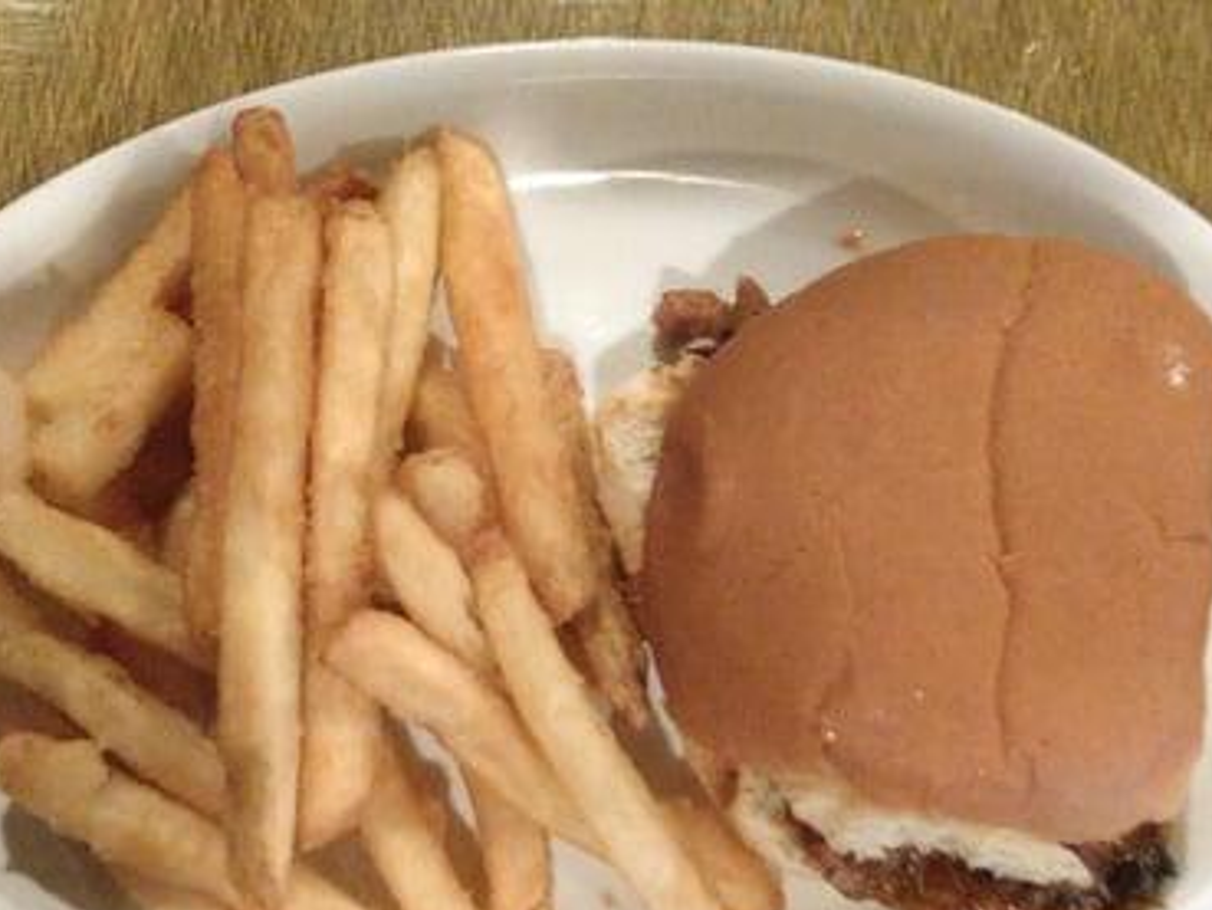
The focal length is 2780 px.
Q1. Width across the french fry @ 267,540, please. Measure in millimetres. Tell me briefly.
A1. About 13 millimeters.

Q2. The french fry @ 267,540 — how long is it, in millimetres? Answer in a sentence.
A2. I'd say 114 millimeters.

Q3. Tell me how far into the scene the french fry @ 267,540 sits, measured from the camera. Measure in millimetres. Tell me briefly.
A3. Estimated at 456 millimeters.

